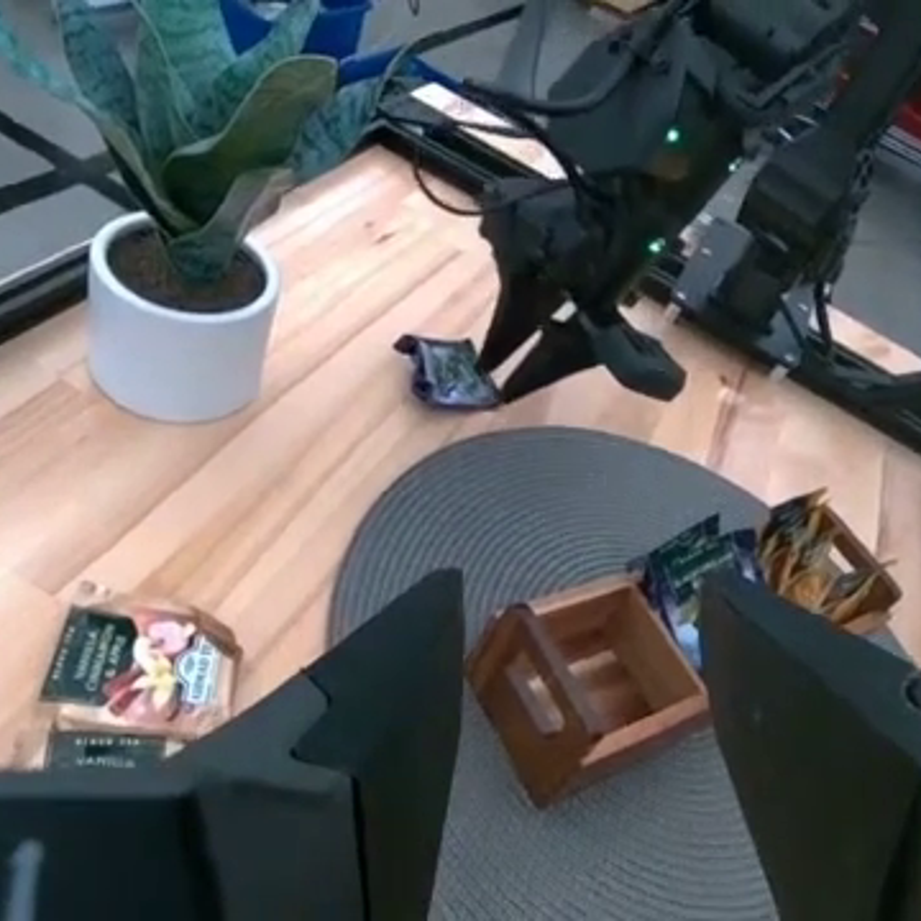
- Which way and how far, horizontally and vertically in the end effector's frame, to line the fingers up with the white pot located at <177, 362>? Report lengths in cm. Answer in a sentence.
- To line the gripper up with the white pot located at <177, 362> in its own frame, it should move 18.2 centimetres to the left and 3.8 centimetres down.
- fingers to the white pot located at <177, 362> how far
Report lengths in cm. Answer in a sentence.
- The white pot is 37.0 centimetres away.
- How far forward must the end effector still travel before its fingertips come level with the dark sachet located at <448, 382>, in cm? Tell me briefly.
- Still 42.5 centimetres.
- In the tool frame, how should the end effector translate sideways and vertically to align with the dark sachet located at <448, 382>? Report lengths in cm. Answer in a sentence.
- Move the gripper 5.2 centimetres to the left and 7.5 centimetres down.
